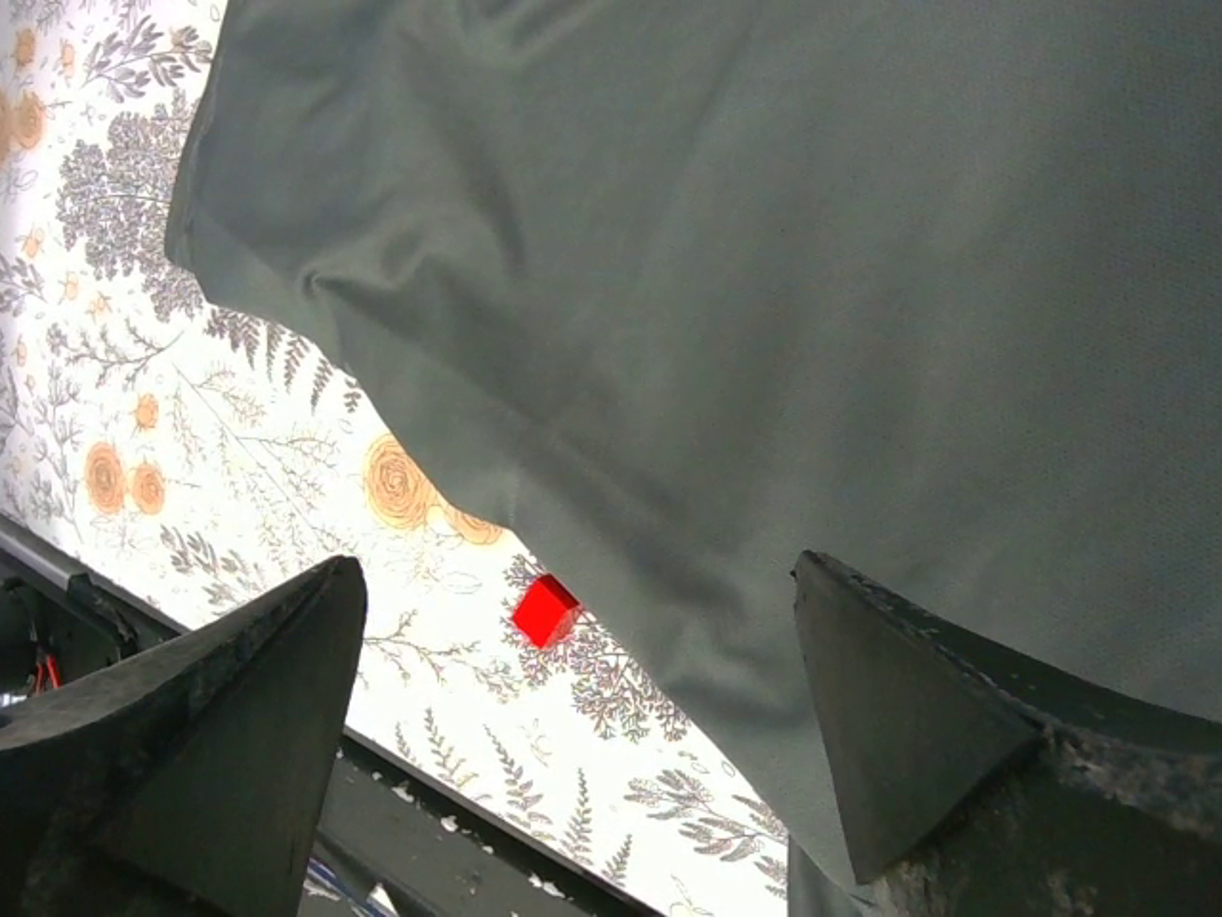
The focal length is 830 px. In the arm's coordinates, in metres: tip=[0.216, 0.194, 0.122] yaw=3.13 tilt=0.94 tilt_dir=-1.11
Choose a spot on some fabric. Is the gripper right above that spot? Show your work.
Fabric: at (881, 281)
Going straight down, the gripper lands at: (783, 503)
Offset right in the picture ≈ 0.026 m
Offset up in the picture ≈ 0.062 m
Picture right, in the arm's axes = (cos(yaw), sin(yaw)) = (cos(3.13), sin(3.13)) = (-1.000, 0.012)
Picture up, in the arm's axes = (-sin(yaw), cos(yaw)) = (-0.012, -1.000)
Move = offset right × picture right + offset up × picture up = 0.026 × (-1.000, 0.012) + 0.062 × (-0.012, -1.000) = (-0.027, -0.062) m
New position = tip + move = (0.216, 0.194) + (-0.027, -0.062) = (0.189, 0.132) m
Distance to move = √((-0.027)² + (-0.062)²) = 0.068 m
Lined up (within 0.02 m)? 0.068 ≥ 0.02, so no
